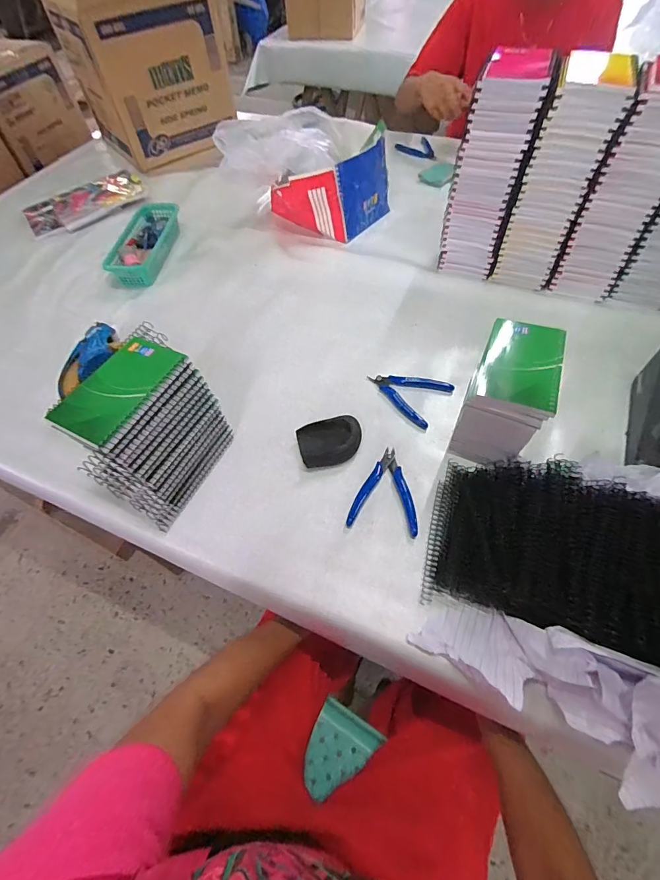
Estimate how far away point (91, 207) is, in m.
0.912
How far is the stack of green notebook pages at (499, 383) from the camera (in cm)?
51.3
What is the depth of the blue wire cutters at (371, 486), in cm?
50.8
